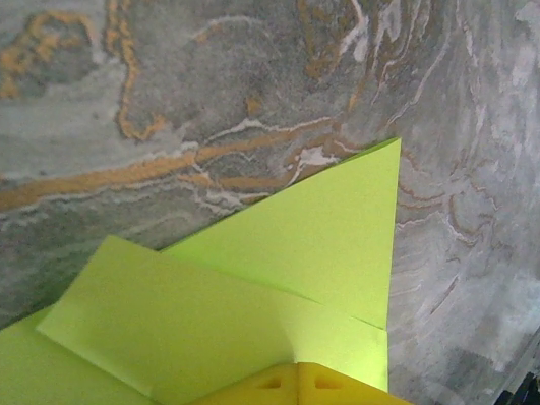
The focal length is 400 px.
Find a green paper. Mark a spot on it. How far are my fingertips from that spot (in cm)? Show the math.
Where the fingertips would meet: at (294, 386), depth: about 9.3 cm
Green paper: at (180, 330), depth: about 6.4 cm
Ahead = object depth - fingertip depth = 6.4 - 9.3 = -2.9 cm
Right of the fingertips: about -1.9 cm
Down from the fingertips: about -2.0 cm
Distance = sqrt(ahead^2 + right^2 + down^2) = sqrt((-2.9)^2 + (-1.9)^2 + (-2.0)^2) = 4.0 cm
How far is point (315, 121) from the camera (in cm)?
7.2
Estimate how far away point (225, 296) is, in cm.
6.9
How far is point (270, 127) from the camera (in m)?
0.064
